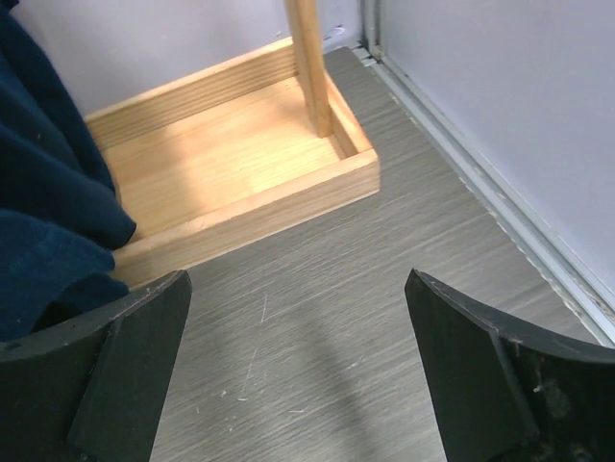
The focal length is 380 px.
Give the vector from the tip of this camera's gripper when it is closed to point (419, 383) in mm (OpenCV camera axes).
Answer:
(96, 101, 152)

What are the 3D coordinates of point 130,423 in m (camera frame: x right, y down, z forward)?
(-0.046, 0.050, 0.100)

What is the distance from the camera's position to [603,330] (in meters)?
0.301

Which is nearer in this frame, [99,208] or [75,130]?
[99,208]

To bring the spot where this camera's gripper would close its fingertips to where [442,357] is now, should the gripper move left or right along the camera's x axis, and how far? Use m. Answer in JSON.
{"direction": "right", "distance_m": 0.044}

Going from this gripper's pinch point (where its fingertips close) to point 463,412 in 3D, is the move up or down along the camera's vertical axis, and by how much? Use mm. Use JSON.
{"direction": "down", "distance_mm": 29}

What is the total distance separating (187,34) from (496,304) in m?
0.468

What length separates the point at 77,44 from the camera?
0.437 metres

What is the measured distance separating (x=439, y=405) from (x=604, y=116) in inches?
11.37

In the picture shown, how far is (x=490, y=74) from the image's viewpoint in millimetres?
379

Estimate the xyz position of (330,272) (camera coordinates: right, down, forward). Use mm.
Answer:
(27, 36, 363)

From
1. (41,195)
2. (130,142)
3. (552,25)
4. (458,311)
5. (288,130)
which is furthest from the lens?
(130,142)

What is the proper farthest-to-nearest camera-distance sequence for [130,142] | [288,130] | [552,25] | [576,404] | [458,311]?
[130,142] > [288,130] > [552,25] > [458,311] > [576,404]

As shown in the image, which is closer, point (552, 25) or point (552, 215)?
point (552, 25)

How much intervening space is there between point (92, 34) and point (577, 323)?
0.573m

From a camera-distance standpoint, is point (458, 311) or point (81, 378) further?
point (458, 311)

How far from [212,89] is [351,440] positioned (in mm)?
429

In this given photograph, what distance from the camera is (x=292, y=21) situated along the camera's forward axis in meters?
0.336

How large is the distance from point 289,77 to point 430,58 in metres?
0.181

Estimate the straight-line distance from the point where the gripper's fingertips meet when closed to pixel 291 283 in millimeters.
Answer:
217

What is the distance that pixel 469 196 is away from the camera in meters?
0.377

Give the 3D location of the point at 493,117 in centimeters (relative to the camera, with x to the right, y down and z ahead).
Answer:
(20.5, -12.6, 40.1)

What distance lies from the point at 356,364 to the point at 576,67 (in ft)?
0.959

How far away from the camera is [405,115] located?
0.445 metres

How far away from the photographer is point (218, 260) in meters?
0.392

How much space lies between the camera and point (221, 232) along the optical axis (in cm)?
36.6

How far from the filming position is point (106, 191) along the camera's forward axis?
342 millimetres
